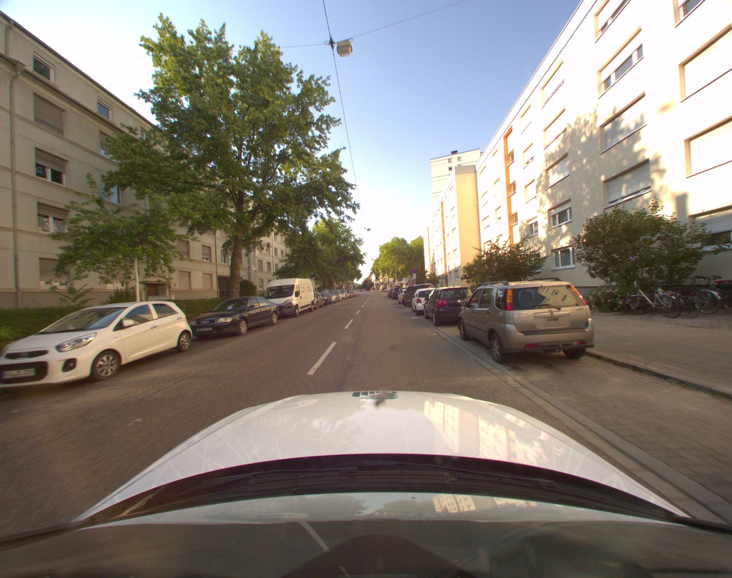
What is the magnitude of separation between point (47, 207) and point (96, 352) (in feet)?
58.3

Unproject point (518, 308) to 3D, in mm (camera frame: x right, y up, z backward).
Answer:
(2641, -364, -4914)

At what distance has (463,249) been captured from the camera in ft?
111

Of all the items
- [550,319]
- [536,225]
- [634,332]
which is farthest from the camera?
[536,225]

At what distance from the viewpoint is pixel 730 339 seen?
5.40 m

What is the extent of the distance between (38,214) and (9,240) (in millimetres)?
2072

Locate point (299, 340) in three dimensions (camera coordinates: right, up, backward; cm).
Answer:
(-208, -153, -795)

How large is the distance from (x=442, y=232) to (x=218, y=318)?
132ft

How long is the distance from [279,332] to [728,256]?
49.6ft

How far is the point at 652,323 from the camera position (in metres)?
7.68

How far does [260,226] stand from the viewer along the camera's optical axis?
21159 millimetres

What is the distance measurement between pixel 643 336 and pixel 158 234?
17121 millimetres

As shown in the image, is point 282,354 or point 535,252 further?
point 535,252

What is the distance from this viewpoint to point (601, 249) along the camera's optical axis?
1007 cm

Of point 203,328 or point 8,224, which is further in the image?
point 8,224

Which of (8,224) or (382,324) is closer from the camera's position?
(382,324)

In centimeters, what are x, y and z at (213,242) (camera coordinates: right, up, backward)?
(-1795, 502, -3107)

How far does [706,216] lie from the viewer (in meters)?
9.59

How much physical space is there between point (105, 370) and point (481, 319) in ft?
25.0

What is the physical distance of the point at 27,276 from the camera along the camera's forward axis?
14338 millimetres

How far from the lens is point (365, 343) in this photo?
7395 millimetres

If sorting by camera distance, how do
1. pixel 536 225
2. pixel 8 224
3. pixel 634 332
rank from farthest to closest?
pixel 536 225 > pixel 8 224 > pixel 634 332

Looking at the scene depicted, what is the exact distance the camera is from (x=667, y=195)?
421 inches
